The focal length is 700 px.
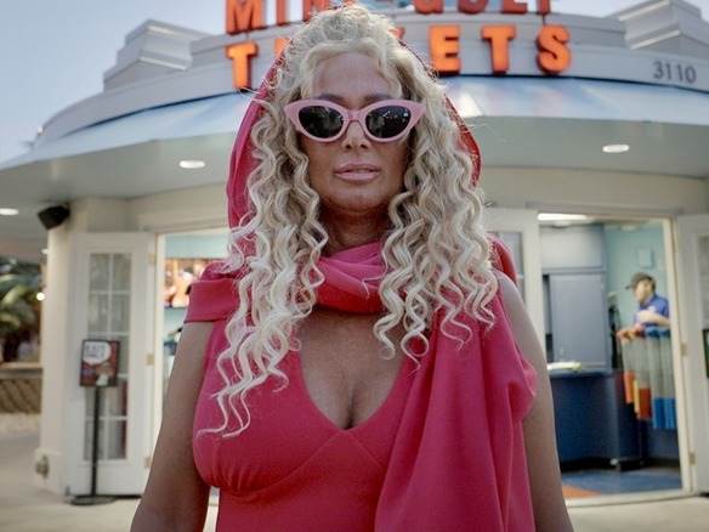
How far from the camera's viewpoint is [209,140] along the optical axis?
485 cm

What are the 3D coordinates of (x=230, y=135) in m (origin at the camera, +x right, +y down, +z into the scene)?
(-0.84, -0.88, 4.72)

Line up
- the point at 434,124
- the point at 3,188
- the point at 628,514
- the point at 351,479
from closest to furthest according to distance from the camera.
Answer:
the point at 351,479, the point at 434,124, the point at 628,514, the point at 3,188

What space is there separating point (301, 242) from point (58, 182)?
5.77m

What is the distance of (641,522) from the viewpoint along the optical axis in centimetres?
498

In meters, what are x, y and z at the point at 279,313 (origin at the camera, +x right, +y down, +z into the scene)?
(-0.10, 0.06, 0.93)

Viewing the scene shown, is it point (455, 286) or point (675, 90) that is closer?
point (455, 286)

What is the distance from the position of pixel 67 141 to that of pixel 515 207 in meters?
3.89

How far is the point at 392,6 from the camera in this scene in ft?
23.6

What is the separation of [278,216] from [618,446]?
718cm

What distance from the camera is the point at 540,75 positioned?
5.76 m

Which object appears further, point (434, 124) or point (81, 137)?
point (81, 137)

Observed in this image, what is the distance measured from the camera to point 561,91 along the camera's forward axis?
5294mm

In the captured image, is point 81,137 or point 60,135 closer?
point 81,137

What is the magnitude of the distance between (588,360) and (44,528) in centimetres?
617

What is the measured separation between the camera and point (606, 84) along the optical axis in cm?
567

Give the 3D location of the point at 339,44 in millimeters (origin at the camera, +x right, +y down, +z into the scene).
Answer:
(-22, -325, 1022)

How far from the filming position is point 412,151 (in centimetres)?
107

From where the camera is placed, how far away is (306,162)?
1.05 meters

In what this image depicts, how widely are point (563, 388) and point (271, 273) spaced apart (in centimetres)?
687

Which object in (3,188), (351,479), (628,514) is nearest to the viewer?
(351,479)

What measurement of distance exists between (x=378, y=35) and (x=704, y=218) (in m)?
5.94

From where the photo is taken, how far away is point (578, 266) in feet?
28.3
